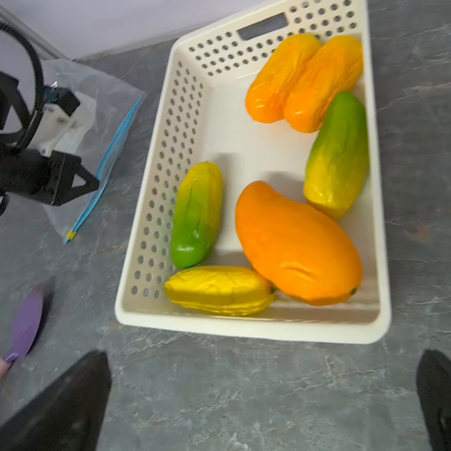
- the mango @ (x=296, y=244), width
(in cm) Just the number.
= 7.2
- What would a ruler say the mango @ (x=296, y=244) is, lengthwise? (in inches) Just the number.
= 5.3
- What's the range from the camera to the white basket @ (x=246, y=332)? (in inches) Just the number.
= 9.8
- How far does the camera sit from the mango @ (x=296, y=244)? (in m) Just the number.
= 0.271
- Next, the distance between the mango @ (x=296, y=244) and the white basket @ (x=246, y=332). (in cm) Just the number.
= 7.7
